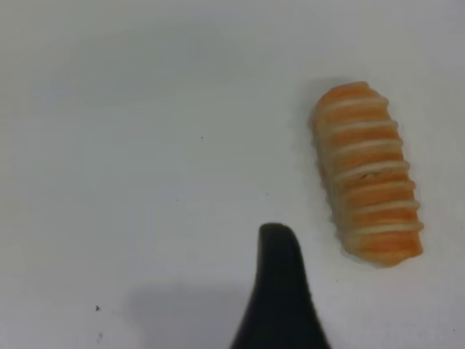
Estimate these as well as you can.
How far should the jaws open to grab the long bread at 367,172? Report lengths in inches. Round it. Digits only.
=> 3
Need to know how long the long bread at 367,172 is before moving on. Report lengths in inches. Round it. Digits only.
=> 6
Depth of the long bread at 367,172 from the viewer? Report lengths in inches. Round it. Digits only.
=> 17
